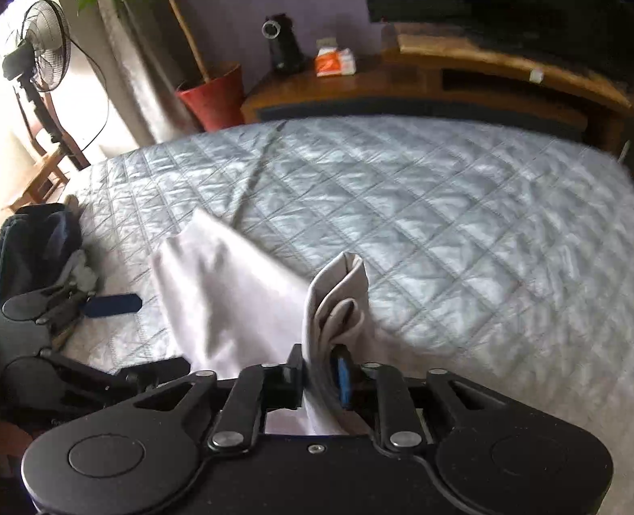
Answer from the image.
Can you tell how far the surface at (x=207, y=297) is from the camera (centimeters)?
Looks like 21 cm.
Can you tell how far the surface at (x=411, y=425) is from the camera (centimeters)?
Looks like 5 cm.
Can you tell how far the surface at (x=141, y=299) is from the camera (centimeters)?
Looks like 23 cm.
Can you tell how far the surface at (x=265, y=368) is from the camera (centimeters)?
Looks like 9 cm.
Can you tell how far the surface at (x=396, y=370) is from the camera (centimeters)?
Looks like 9 cm.
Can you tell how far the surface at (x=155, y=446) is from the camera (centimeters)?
Looks like 4 cm.
